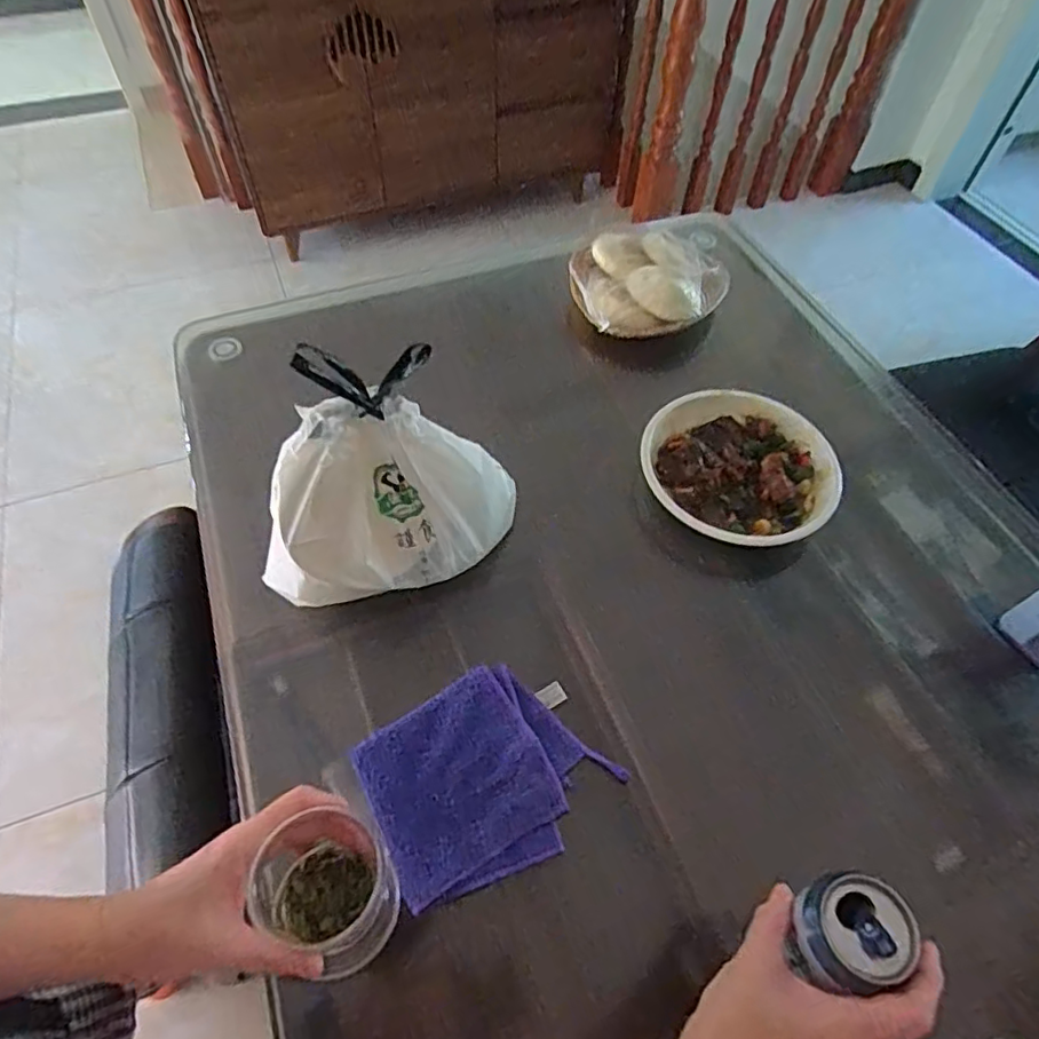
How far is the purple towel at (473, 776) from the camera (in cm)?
58.3
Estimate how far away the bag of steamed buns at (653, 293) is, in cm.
92.6
